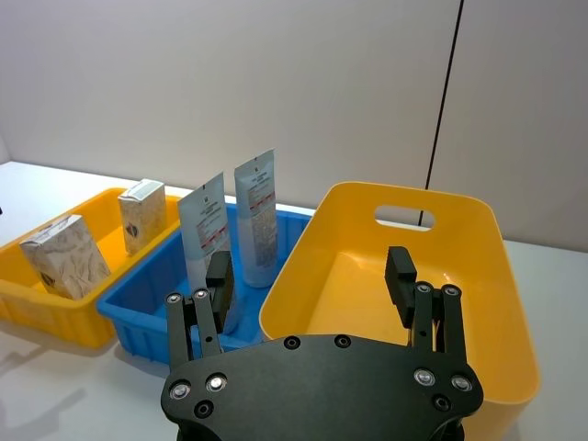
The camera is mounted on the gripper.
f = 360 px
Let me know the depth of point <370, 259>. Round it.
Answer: Looks like 21 in.
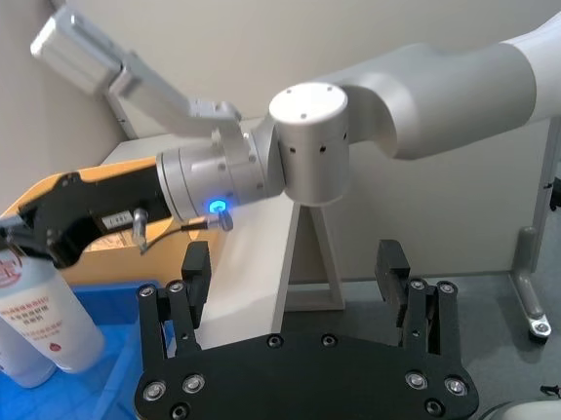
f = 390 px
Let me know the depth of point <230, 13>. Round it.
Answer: Looks like 30 in.
